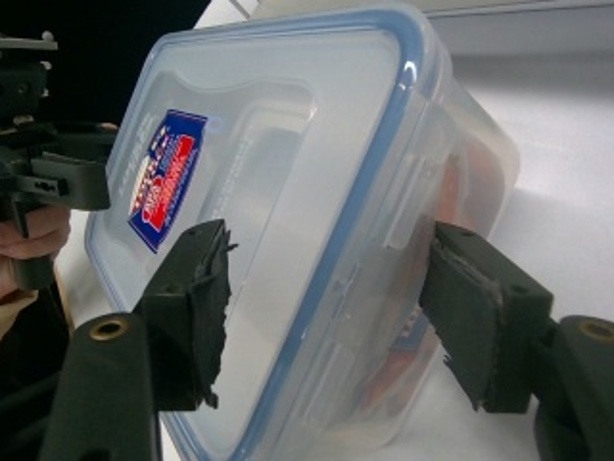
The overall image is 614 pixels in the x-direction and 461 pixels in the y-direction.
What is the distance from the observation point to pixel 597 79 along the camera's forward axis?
5.95 inches

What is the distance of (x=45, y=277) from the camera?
28.6 cm

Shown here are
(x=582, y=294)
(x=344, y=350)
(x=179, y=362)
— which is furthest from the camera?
(x=582, y=294)

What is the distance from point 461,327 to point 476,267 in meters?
0.012

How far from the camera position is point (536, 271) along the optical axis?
0.455 feet

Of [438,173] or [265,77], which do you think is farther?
[265,77]

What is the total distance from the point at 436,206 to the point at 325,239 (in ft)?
0.095

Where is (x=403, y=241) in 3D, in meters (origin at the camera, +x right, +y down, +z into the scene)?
(0.022, 0.002, 0.095)

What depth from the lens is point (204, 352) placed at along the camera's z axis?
7.6 centimetres

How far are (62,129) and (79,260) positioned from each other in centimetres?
17.3

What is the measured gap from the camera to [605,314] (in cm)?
12.2

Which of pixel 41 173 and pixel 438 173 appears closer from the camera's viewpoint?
pixel 438 173

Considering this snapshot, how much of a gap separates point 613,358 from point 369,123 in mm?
60

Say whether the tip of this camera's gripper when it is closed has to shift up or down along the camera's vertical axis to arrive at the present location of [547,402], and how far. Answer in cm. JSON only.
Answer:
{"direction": "down", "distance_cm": 2.1}

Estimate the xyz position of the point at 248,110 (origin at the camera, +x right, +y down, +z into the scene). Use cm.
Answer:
(-2.2, -4.4, 15.3)

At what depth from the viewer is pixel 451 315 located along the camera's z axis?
86mm

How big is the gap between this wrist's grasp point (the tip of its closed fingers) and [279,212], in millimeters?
17

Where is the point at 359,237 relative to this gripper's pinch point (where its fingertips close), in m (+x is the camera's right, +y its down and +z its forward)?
(0.006, -0.005, -0.026)

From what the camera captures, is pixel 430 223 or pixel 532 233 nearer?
pixel 430 223

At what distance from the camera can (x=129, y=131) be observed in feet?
0.771

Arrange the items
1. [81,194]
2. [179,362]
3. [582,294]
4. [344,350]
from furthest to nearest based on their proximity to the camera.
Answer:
[81,194] → [582,294] → [344,350] → [179,362]

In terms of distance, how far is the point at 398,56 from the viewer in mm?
89

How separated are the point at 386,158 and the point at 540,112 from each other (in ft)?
0.357

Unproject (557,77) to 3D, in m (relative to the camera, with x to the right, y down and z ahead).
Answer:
(0.095, -0.058, 0.161)

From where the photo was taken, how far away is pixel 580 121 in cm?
14.9

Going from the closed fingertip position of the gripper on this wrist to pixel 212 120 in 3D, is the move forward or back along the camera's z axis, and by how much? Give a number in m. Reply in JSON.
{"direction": "forward", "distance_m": 0.060}

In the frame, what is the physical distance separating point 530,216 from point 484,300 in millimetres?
87
